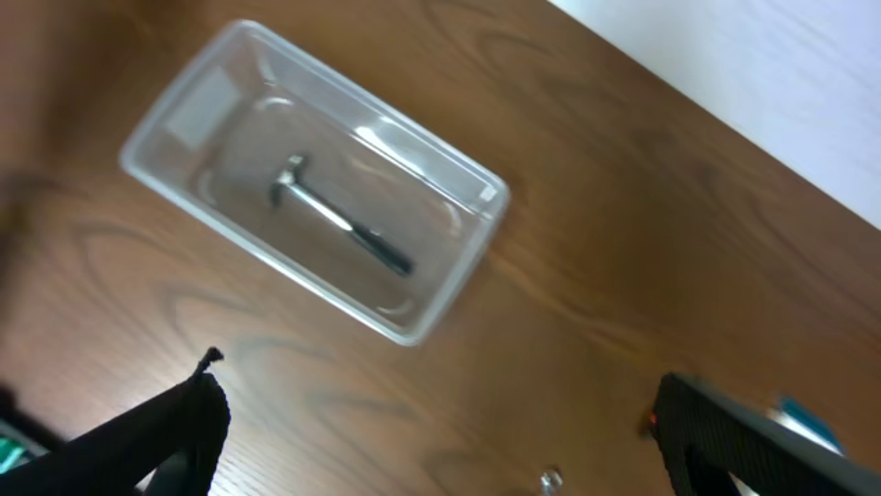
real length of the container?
355 mm.
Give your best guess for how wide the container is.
207 mm.
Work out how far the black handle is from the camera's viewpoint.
506 mm.
